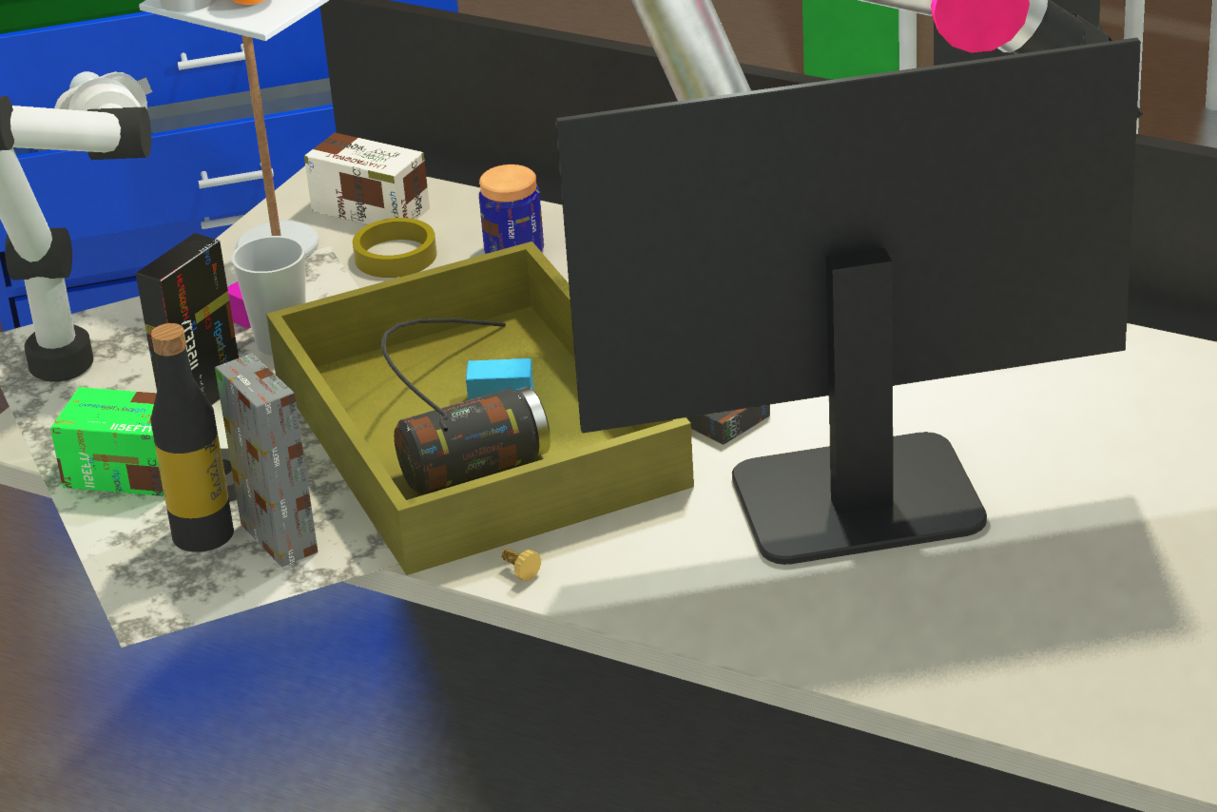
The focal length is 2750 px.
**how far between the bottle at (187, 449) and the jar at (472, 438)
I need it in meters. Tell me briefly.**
Estimated: 0.28 m.

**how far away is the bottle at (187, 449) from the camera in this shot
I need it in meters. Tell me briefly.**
Somewhere near 2.58 m.

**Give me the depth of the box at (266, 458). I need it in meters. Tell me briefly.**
Roughly 2.55 m.

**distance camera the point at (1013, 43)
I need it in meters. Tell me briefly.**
I'd estimate 2.82 m.

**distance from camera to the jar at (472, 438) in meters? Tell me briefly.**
2.67 m, roughly.

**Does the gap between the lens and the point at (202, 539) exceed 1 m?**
Yep.

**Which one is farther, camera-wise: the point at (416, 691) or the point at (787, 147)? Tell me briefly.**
That would be the point at (416, 691).

